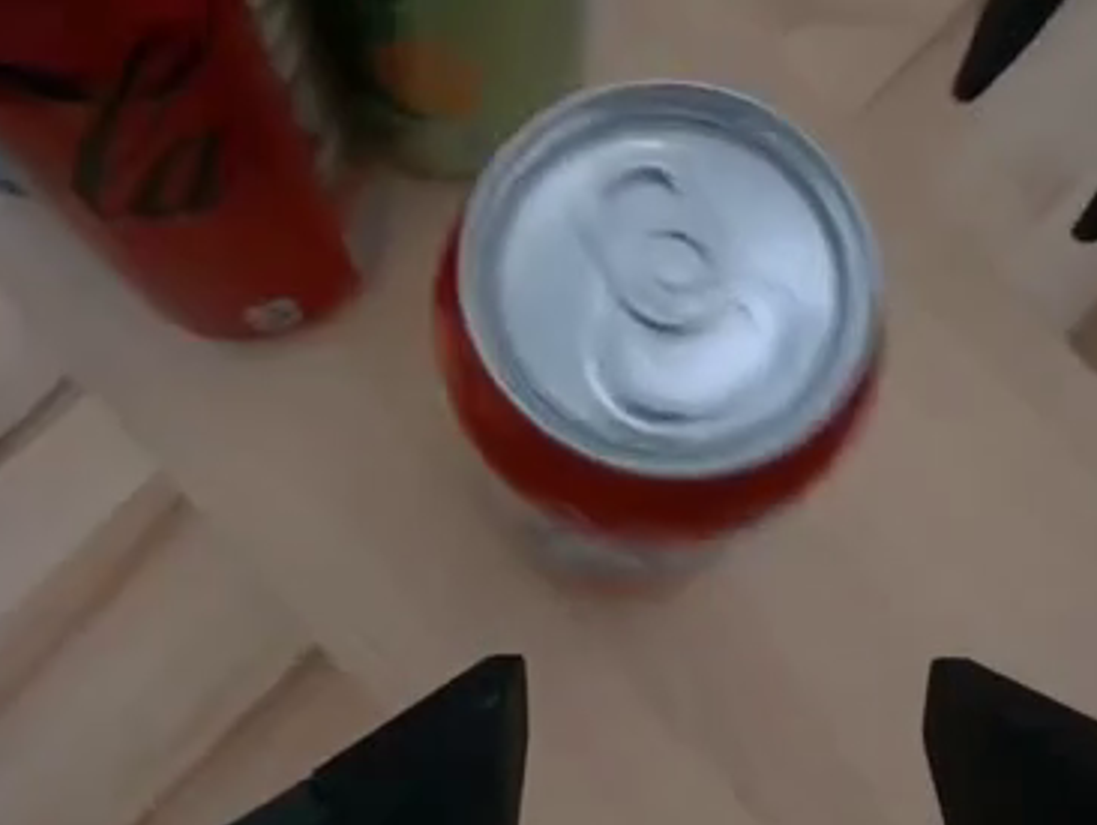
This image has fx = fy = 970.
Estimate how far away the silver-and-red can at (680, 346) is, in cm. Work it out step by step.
Real size ≈ 6.0 cm
Edges: (537, 120), (782, 505)
Apparent size = sqrt((782 - 537)^2 + (505 - 120)^2) = 456 px
Distance from the camera = focal length * real size / apparent size = 970 * 6.0 / 456 = 12.8 cm
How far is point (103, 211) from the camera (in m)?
0.17
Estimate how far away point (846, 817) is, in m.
0.23
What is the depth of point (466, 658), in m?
0.23
